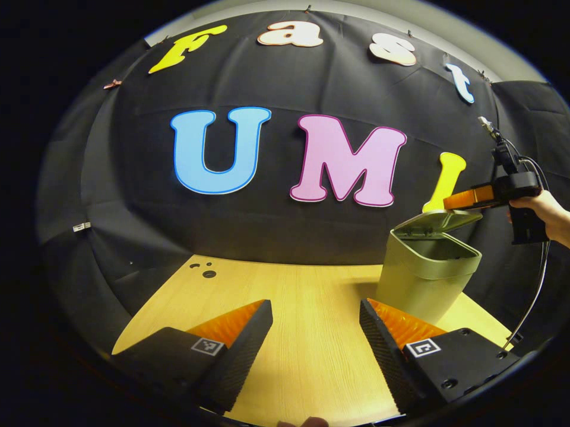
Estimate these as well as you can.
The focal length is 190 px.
[request] Which is at less depth: point (312,348) or point (186,201)? Tell me briefly.
[reply] Point (312,348) is closer to the camera.
[request] How far back from the lens is point (477,228), in m? Tell me briefly.
[reply] Roughly 0.600 m from the viewpoint.
[request] Compute the depth of point (201,197) in camera coordinates. Report lengths in m. Tell me briefly.
[reply] 0.563 m.
[request] Could you estimate how far point (187,119) is from the camera, in m? Tell me briefly.
[reply] Approximately 0.462 m.
[request] How distant is point (312,348) from point (320,121), in m? Tell me briefly.
[reply] It's about 0.672 m.
